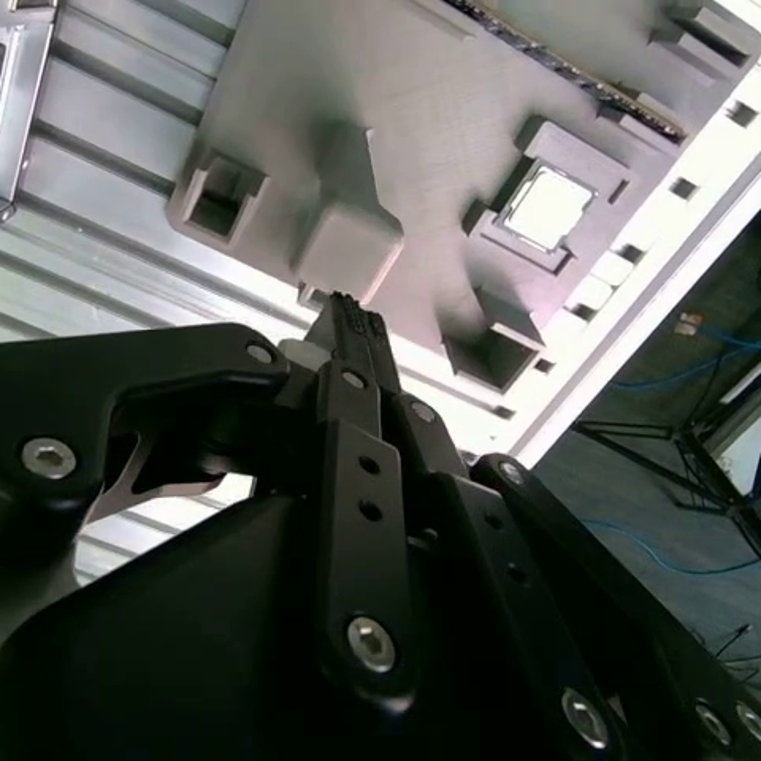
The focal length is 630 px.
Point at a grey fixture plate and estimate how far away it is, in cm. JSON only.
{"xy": [441, 95], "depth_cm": 29.7}
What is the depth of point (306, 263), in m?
0.196
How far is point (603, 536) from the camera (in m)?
1.625
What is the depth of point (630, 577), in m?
0.102
